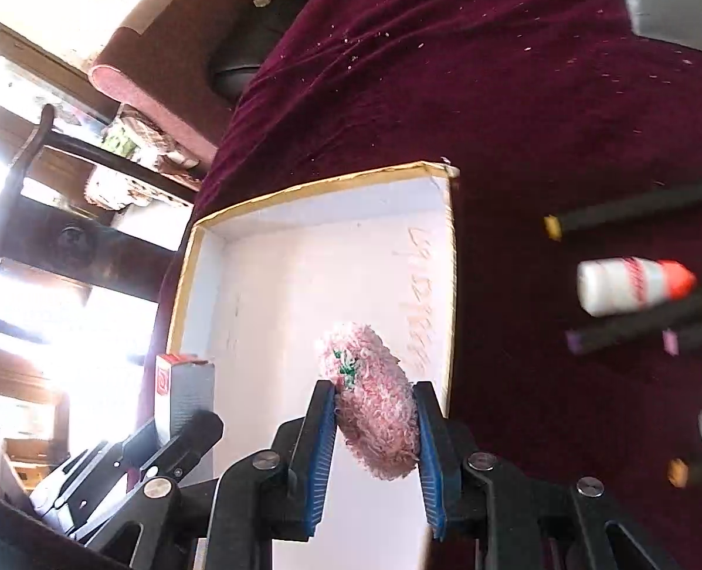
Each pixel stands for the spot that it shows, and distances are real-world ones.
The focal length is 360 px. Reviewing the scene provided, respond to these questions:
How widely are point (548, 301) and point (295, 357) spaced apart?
16.7 cm

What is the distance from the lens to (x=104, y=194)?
187.2 centimetres

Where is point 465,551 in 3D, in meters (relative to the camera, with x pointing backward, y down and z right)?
(-0.154, 0.149, 0.062)

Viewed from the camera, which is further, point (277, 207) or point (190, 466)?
point (277, 207)

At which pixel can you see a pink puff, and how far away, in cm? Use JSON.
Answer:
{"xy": [372, 399], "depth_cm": 10.7}

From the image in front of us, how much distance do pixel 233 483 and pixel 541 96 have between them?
11.04 inches

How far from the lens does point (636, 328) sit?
0.454 ft

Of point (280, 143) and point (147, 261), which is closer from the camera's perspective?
point (280, 143)

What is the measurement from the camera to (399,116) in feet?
0.87

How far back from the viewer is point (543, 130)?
0.664 feet

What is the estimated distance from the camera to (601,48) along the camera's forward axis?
190mm

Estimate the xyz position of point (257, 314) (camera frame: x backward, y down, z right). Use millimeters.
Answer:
(-276, 23, -73)

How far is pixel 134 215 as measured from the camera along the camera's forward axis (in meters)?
2.02

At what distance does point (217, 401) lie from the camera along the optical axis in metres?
0.27

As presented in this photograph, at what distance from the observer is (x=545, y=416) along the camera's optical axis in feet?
0.53

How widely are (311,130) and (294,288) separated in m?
0.15

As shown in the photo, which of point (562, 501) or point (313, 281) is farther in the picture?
point (313, 281)

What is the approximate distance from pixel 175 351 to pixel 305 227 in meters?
0.15
